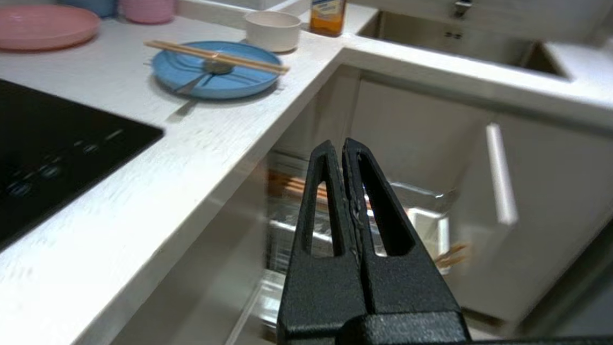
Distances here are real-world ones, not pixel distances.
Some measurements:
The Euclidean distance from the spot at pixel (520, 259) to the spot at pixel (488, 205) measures 0.518 meters.
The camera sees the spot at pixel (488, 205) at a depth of 0.559 meters.
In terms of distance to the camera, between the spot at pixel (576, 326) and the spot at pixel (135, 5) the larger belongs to the spot at pixel (576, 326).
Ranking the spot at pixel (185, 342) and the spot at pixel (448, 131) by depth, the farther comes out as the spot at pixel (448, 131).
